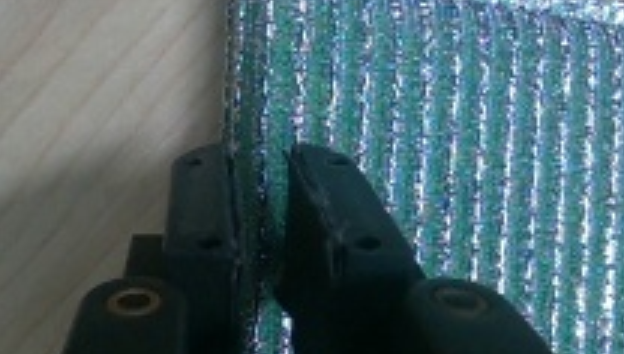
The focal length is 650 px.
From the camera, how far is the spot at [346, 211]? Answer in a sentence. The scene depth at the spot at [346, 211] is 87 mm.
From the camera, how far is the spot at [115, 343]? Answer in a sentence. The scene depth at the spot at [115, 343] is 62 mm.
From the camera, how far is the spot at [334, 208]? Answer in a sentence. The scene depth at the spot at [334, 208] is 88 mm.
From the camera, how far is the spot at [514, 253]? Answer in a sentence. The scene depth at the spot at [514, 253] is 133 mm.
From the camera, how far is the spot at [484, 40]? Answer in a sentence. The scene depth at the spot at [484, 40] is 132 mm.
